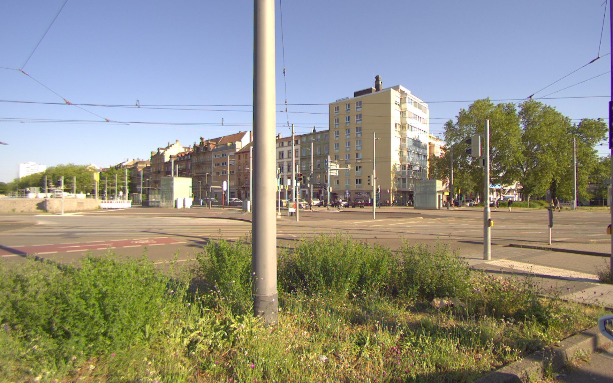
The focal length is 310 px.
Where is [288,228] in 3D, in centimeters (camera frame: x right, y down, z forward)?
(-96, 156, 1466)

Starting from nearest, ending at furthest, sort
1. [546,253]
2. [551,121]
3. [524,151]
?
[546,253]
[551,121]
[524,151]

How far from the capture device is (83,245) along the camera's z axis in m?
9.37

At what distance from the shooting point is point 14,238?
1091 centimetres

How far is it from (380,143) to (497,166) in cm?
2315

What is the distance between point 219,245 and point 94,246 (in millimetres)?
3680

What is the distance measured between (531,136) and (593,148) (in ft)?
41.2

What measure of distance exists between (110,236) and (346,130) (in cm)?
6408

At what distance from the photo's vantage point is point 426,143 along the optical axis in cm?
7791

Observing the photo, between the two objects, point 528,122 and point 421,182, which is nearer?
point 421,182

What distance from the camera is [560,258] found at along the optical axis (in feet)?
25.6

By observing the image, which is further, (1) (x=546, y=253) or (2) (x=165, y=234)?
(2) (x=165, y=234)

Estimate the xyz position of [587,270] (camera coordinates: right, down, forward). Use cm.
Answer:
(581, 153, 654)

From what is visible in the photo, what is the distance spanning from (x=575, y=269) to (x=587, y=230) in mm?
10680

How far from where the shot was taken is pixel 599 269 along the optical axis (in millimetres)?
5894

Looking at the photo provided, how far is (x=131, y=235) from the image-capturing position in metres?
12.0

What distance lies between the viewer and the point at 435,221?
19.0 metres

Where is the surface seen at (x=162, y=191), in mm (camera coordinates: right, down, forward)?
(-21099, -301, 45151)

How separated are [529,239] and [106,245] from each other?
14215 millimetres

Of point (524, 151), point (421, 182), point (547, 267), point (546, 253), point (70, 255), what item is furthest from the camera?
point (524, 151)

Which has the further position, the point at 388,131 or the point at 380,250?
the point at 388,131

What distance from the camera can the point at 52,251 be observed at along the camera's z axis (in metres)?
8.46

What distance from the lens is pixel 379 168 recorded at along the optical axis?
64.3 meters
